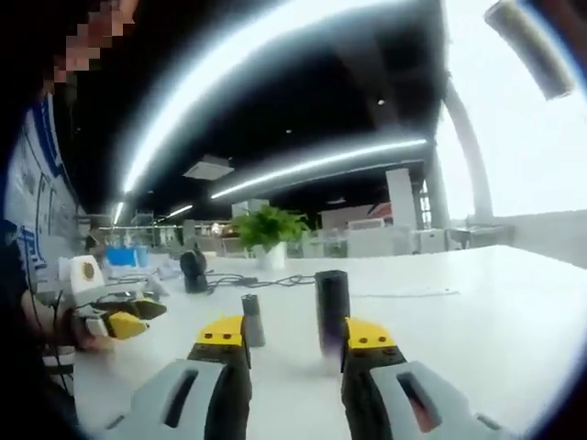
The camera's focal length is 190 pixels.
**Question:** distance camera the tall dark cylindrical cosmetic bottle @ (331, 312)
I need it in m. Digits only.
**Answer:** 0.175

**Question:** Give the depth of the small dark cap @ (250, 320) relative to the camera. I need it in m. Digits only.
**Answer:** 0.248

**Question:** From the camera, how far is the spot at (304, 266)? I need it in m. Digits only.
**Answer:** 1.003

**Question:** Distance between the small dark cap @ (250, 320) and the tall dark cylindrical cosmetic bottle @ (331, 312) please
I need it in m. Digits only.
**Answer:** 0.135

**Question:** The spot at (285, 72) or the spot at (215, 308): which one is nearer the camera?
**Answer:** spot at (215, 308)

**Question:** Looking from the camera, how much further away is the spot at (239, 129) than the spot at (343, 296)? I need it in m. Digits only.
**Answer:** 2.714

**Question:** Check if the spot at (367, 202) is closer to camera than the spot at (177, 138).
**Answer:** No

